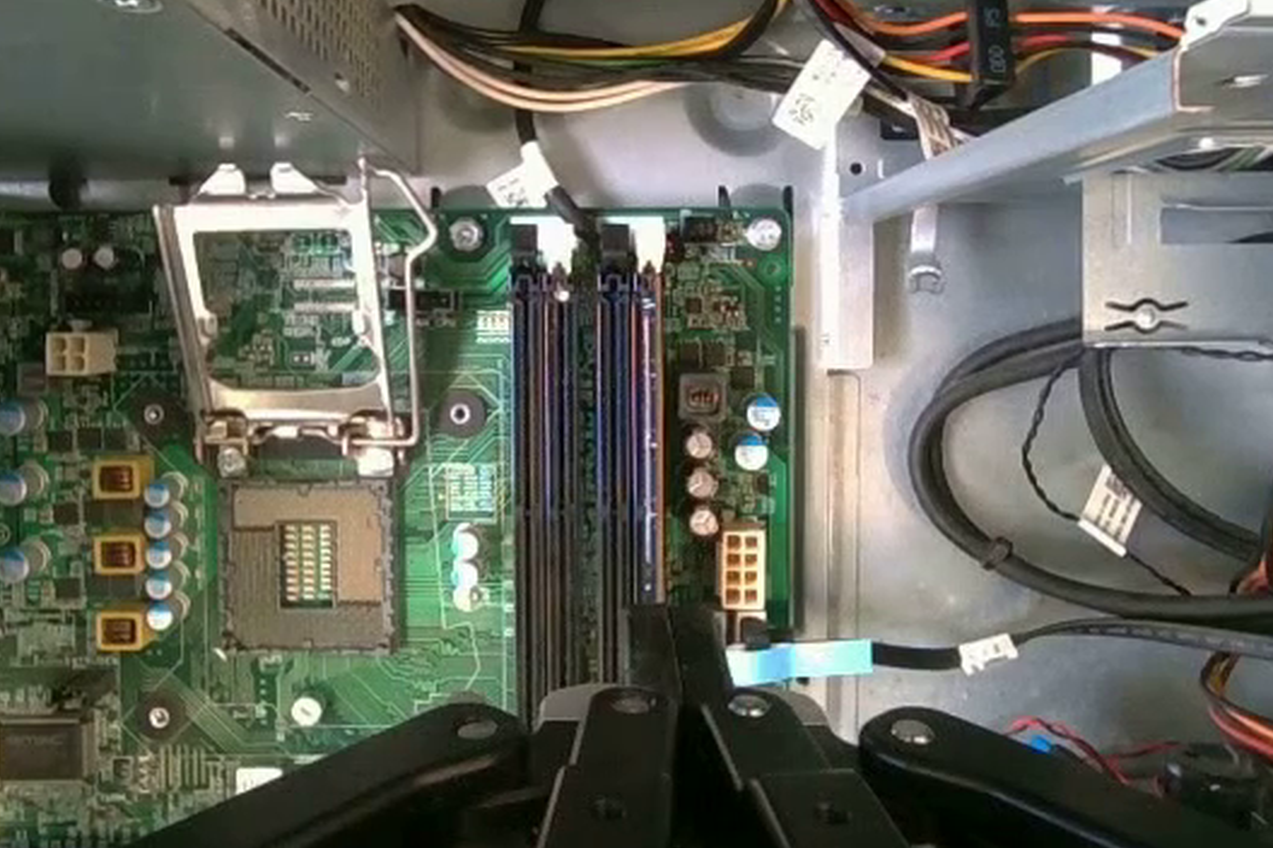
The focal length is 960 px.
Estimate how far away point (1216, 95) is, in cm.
10.6
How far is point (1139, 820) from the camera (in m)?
0.089
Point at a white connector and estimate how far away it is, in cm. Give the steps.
Position in the image: (741, 564)
Edges: (742, 528), (742, 610)
Size in the image = 610 - 528 = 82 px
True size ≈ 2.0 cm
Distance from the camera = focal length * true size / size in the image = 960 * 2.0 / 82 = 23.4 cm
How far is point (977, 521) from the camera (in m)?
0.250
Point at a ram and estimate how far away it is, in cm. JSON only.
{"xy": [644, 451], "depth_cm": 22.1}
